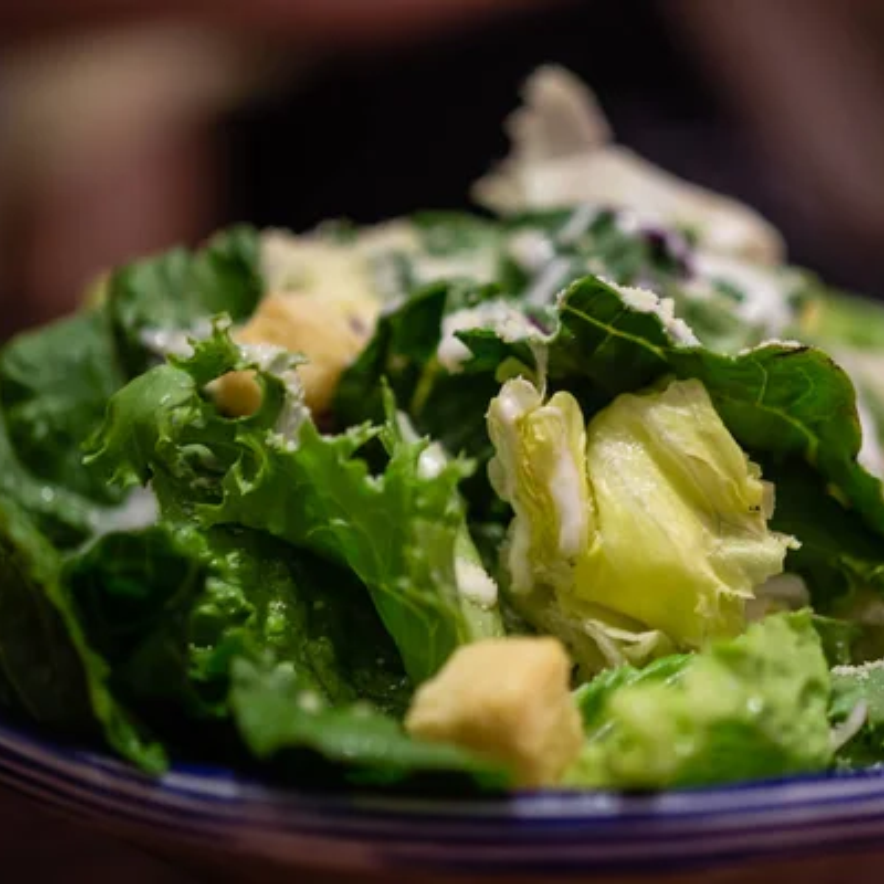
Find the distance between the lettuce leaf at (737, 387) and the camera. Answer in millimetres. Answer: approximately 273mm
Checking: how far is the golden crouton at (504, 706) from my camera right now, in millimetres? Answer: approximately 228mm
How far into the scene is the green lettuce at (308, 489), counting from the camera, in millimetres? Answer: approximately 261mm
